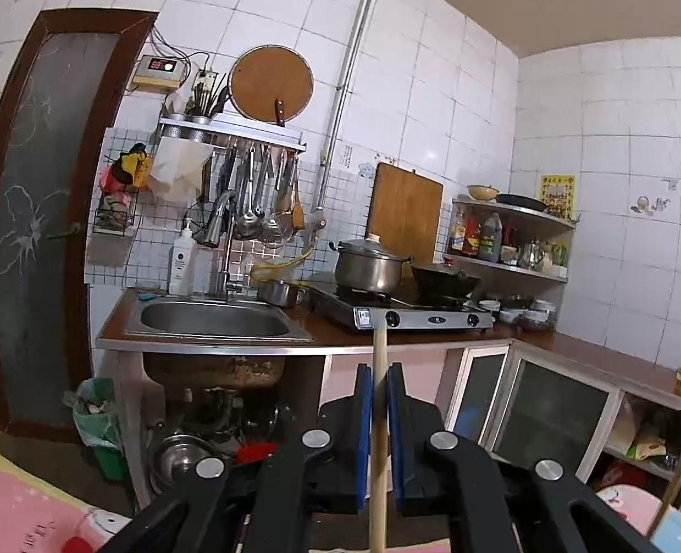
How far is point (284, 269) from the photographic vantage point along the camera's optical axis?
4.544 feet

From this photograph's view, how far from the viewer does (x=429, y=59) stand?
1595 millimetres

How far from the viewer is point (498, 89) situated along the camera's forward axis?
1892 mm

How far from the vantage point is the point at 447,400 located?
1.24 meters

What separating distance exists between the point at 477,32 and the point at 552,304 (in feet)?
6.14

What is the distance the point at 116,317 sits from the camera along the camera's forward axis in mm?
785

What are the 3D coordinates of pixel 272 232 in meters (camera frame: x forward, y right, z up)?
(1.298, -0.264, 0.173)

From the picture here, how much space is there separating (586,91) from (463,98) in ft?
2.81

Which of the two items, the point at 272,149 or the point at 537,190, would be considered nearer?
the point at 272,149

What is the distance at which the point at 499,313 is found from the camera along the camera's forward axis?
176.1cm

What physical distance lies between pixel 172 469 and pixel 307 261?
0.98 meters

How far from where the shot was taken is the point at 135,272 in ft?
3.75

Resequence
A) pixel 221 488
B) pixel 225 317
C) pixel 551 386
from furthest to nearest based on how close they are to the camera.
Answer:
pixel 551 386 → pixel 225 317 → pixel 221 488

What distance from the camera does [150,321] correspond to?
833mm

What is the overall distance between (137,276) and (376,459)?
131.9 centimetres

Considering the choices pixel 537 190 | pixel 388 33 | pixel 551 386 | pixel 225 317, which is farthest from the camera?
pixel 537 190

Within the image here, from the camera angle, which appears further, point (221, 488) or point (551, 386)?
point (551, 386)

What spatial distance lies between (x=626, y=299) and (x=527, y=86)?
1.64 m

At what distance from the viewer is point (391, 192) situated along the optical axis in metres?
1.59

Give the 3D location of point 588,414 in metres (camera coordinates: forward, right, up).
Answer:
(0.974, 0.945, -0.532)

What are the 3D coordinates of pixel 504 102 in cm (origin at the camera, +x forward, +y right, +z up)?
(193.2, 109.7, 123.0)

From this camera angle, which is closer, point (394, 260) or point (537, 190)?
point (394, 260)

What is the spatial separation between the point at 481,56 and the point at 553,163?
86.3cm
